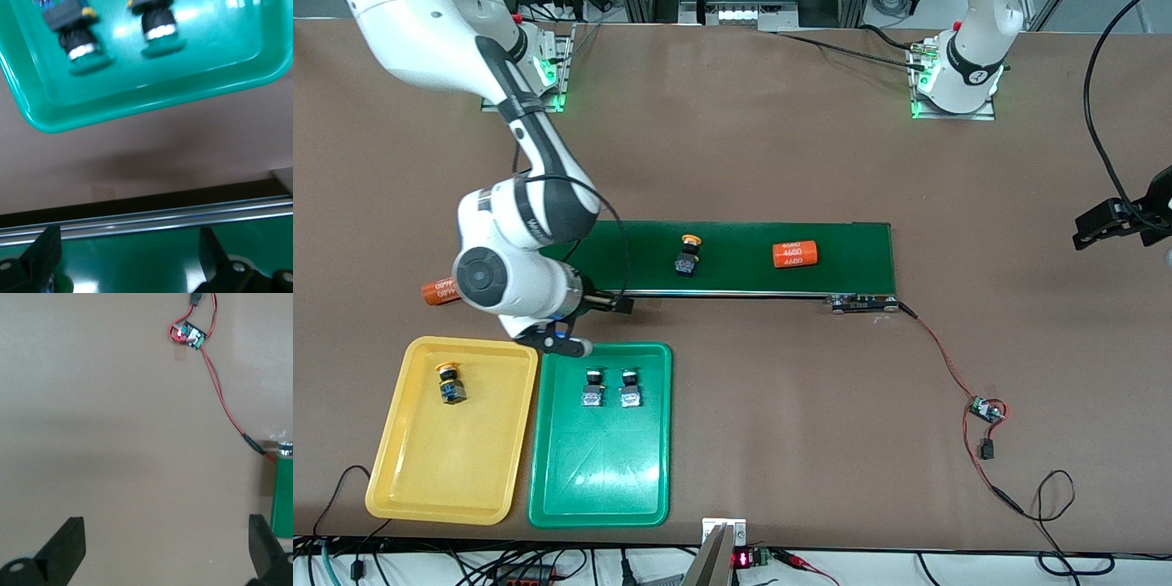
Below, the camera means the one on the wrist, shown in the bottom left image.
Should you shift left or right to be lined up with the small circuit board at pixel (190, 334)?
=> right
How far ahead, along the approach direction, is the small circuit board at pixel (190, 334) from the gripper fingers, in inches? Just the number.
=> 14.8
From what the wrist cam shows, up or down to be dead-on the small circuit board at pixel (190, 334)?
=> up
